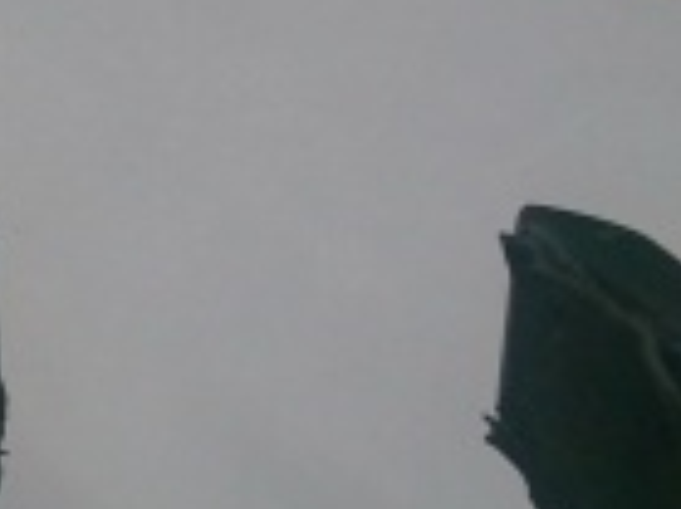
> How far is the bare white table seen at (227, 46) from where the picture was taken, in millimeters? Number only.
313
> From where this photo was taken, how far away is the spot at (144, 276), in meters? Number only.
0.241
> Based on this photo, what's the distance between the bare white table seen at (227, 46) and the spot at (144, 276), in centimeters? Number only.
9.9
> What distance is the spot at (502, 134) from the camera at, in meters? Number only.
0.308
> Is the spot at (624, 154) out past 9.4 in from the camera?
yes
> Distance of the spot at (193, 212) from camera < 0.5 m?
yes
